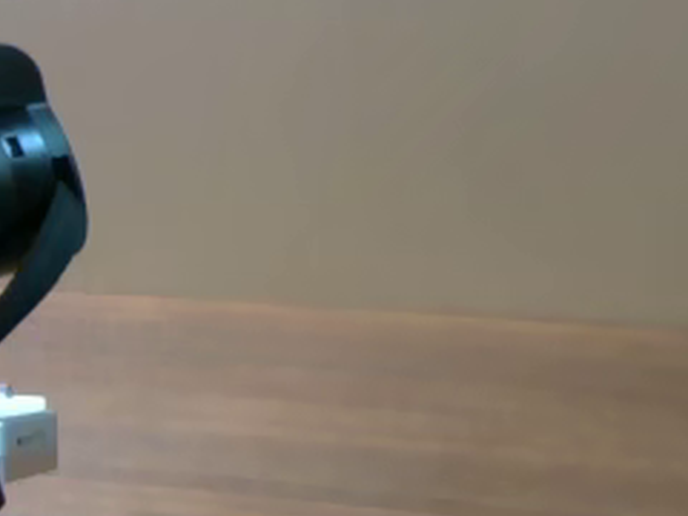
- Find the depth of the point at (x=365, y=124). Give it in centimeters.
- 63.0 centimeters
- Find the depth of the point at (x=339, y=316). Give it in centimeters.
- 66.7 centimeters
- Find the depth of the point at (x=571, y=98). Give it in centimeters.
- 57.7 centimeters
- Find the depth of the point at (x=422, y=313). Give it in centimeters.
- 65.6 centimeters
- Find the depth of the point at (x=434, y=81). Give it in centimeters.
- 60.4 centimeters
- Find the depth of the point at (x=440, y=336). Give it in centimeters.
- 61.7 centimeters
